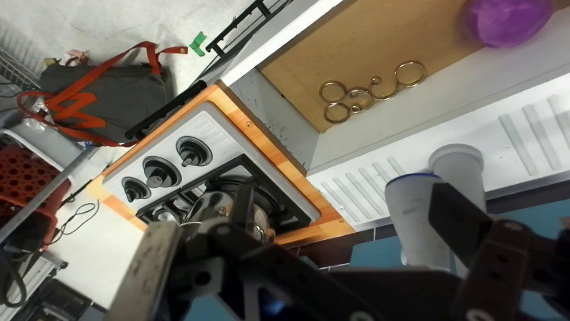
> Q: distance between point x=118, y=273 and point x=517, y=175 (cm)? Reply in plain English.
Going straight from point x=118, y=273 to point x=517, y=175 covers 291.1 cm.
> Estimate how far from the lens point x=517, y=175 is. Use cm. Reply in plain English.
Relative to the camera, point x=517, y=175 sits at a depth of 32.7 cm.
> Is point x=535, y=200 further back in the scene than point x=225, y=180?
No
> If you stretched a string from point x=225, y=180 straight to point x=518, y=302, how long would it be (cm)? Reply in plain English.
Measured in 3D, the distance from point x=225, y=180 to point x=518, y=302 is 36.9 cm.
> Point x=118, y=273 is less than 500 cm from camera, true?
Yes
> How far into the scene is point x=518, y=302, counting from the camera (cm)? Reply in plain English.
Measured from the camera, point x=518, y=302 is 7.4 cm away.
